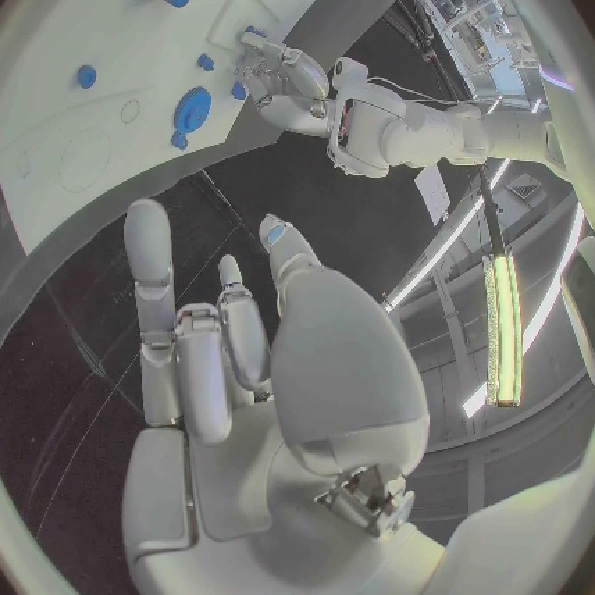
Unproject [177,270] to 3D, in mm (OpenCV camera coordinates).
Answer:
(-507, -89, 689)

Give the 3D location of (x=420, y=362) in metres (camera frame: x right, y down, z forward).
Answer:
(1.999, 0.849, 2.632)

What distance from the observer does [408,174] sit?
3.070 ft

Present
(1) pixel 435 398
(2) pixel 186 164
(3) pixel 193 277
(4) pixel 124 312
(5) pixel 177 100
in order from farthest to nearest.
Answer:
(1) pixel 435 398
(3) pixel 193 277
(4) pixel 124 312
(2) pixel 186 164
(5) pixel 177 100

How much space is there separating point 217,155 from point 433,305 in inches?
136.25

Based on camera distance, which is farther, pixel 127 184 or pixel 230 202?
pixel 230 202

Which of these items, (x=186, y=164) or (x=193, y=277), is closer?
(x=186, y=164)

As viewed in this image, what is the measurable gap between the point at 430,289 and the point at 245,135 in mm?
3551

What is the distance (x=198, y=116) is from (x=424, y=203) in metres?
1.279

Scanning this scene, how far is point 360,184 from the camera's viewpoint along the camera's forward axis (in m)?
0.958

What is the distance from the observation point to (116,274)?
0.495 metres

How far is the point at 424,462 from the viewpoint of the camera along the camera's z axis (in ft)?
3.814

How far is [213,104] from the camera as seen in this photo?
219mm

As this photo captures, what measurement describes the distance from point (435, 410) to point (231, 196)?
326.5cm

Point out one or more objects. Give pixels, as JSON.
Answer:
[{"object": "long bright ceiling lamp", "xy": [498, 332]}]

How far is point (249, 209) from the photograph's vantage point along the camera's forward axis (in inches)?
38.65

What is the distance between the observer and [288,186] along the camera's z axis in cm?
95.2

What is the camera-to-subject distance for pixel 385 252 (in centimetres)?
109.6
